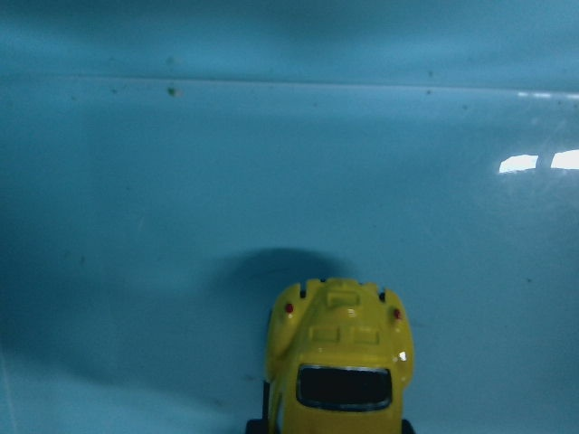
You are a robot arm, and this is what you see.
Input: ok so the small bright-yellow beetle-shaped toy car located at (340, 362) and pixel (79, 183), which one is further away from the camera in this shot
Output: Pixel (79, 183).
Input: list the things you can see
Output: a yellow toy car, a blue surface
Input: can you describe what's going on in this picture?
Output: a yellow beetle-style toy car with a dark window and little red lights sits on a smooth blue surface, partly cut off by the bottom of the frame. the surface is a bit shiny, with bright white reflections on the right and a few small specks scattered around. the lighting is dim and there's a soft shadow by the car.
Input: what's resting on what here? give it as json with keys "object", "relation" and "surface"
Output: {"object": "yellow toy car", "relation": "on", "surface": "shiny blue surface"}
